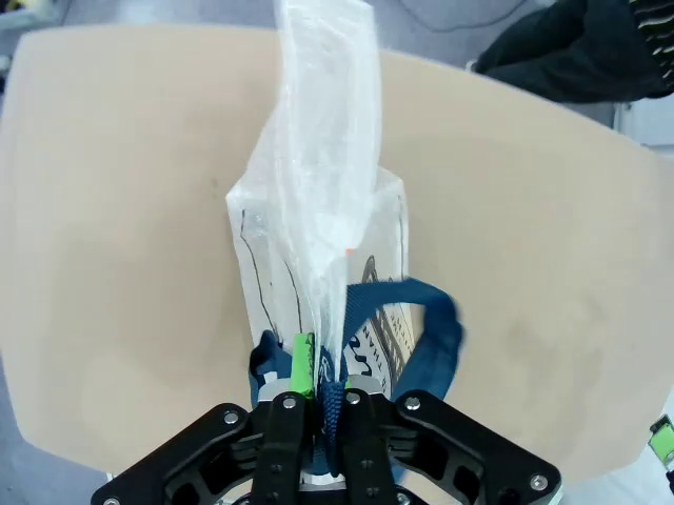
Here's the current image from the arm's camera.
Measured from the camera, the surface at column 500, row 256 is 43 cm away.
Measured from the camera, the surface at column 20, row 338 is 36 cm away.
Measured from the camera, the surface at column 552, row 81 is 86 cm away.
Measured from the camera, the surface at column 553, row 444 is 51 cm away.
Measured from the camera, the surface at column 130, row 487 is 7 cm away.
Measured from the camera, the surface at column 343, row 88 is 12 cm away.
